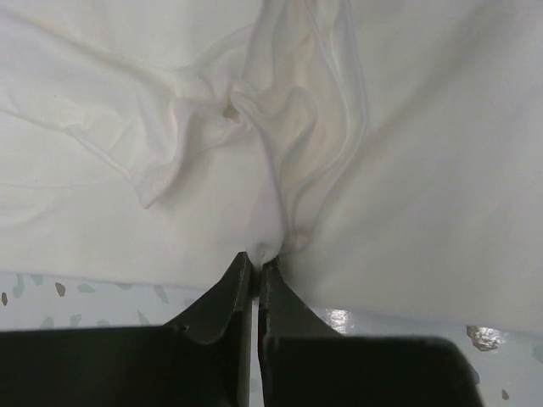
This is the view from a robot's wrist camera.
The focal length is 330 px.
### Could you estimate how far the spot at column 19, row 302 is from the camera? In inches, please. Reply in plain English.
I'd estimate 9.9 inches.

### Could you estimate how far the spot at column 127, row 111 is from the camera? In inches, please. Reply in plain English.
I'd estimate 8.0 inches.

### Could you estimate how far the spot at column 6, row 136 is from the camera? In inches, please. Reply in plain English.
I'd estimate 9.5 inches.

### Could you estimate how far the spot at column 341, row 113 is from the camera? In inches, please. Reply in plain English.
I'd estimate 6.5 inches.

### Could you estimate how far the spot at column 58, row 122 is from the camera? In inches, please. Reply in plain English.
I'd estimate 8.8 inches.

### Could you estimate how far the spot at column 325, row 13 is from the camera? In inches, please. Reply in plain English.
I'd estimate 6.3 inches.

### Say how far the spot at column 341, row 113 is from the spot at column 6, row 136. In inches, please. Reply in plain English.
About 9.6 inches apart.

### Is the spot at column 298, row 243 less than 3.4 inches out from the lens? (Y/N)
N

